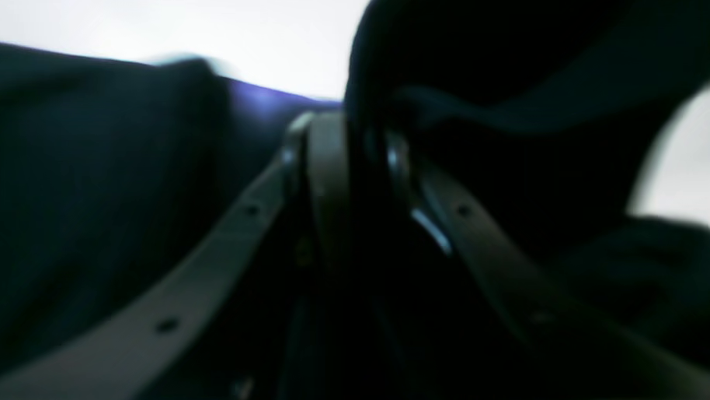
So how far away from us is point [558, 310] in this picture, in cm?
6.1 cm.
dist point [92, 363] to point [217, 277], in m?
0.020 m.
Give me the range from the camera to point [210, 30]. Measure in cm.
25.2 cm.
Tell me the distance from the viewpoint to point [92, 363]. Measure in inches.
2.1 in.
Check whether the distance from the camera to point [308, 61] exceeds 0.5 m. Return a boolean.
False
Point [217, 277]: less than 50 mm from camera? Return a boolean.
False
